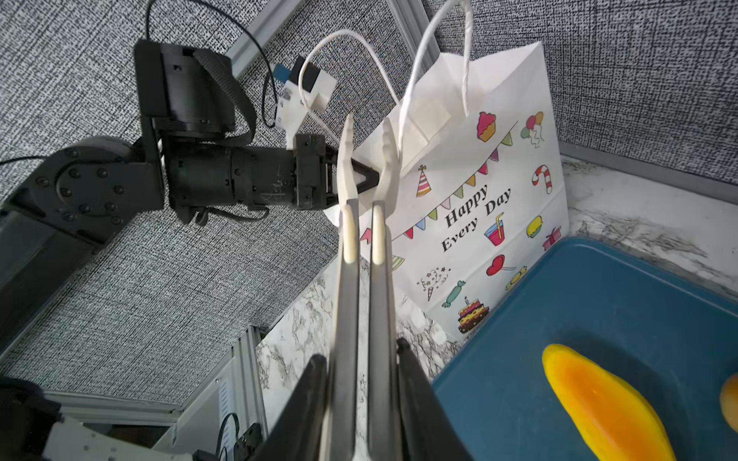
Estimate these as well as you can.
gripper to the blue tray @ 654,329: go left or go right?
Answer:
For the blue tray @ 654,329, it's right.
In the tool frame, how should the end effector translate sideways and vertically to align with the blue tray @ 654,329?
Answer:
It's 0.309 m right and 0.126 m down.
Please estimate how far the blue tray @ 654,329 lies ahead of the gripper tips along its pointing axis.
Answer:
Something like 0.137 m.
